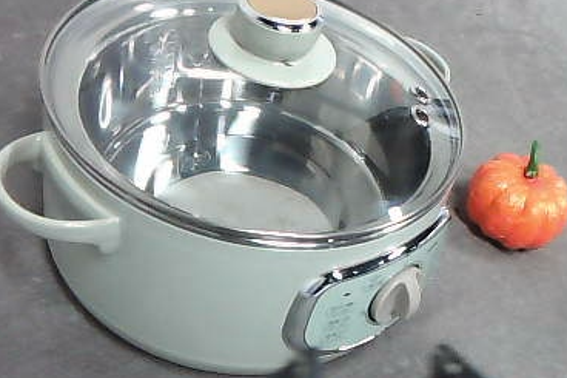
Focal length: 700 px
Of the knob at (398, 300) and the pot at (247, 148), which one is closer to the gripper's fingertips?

the knob

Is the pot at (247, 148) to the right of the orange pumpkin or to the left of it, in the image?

left

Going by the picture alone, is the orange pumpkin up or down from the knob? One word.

up

